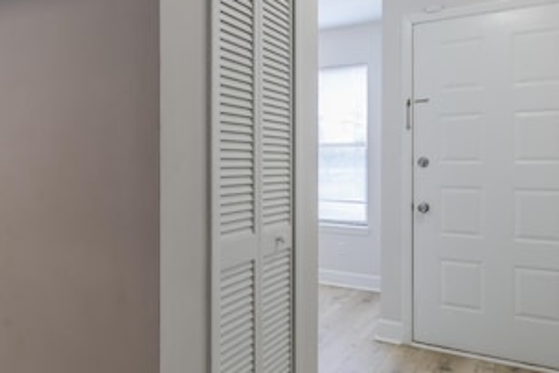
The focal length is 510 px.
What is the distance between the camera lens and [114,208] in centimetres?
134

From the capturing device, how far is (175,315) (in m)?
1.37

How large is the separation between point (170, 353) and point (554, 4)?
301cm

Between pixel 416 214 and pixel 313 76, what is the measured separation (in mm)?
1602

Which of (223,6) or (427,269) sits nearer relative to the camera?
(223,6)

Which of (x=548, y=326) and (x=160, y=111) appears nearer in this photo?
(x=160, y=111)

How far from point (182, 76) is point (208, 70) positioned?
0.45ft

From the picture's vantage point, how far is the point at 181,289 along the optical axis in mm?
1392

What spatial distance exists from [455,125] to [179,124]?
8.19ft

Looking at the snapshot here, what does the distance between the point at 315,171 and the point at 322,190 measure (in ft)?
10.1

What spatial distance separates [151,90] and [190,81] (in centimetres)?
16

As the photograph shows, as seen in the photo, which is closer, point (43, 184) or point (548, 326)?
point (43, 184)

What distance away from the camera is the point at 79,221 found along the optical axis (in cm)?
140

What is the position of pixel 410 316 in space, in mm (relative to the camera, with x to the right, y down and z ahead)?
(821, 852, 3600)

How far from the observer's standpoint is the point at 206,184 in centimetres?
150

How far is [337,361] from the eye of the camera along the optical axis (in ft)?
10.7

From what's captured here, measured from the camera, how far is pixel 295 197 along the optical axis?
83.6 inches

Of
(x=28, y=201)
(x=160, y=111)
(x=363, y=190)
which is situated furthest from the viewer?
(x=363, y=190)

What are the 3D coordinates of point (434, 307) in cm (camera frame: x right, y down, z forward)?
(95, 77, 354)

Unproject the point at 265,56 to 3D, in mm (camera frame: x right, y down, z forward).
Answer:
(-65, -489, 1883)

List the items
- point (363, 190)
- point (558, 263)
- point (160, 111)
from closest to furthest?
point (160, 111) → point (558, 263) → point (363, 190)

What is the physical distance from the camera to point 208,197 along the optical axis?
1.51 m

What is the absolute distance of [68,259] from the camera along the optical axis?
1.43m
